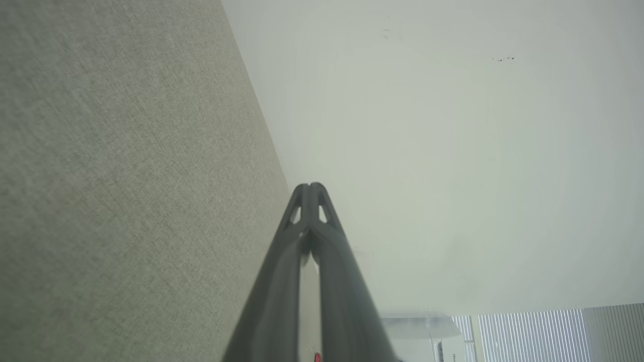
The distance between the camera and point (x=71, y=311) comes out to 12 cm.
Depth comparison of point (x=215, y=210) and point (x=73, y=240): the farther is point (x=215, y=210).
Weighing point (x=109, y=196) against point (x=481, y=201) for camera distance, the nearer is point (x=109, y=196).
Straight-line distance, point (x=215, y=210) to point (x=538, y=170): 90 cm.
Looking at point (x=538, y=170) and point (x=92, y=340), what sits nearer the lens is point (x=92, y=340).
The distance of point (x=92, y=340) from point (x=481, y=201) is about 93 cm.
